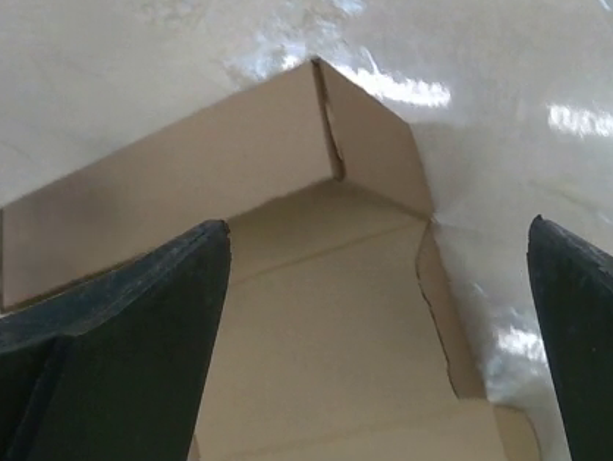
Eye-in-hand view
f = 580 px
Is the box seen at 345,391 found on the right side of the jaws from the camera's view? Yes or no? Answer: No
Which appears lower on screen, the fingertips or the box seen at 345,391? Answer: The box seen at 345,391
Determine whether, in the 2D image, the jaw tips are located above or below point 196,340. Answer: Above
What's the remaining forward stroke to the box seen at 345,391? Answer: Roughly 0.7 inches
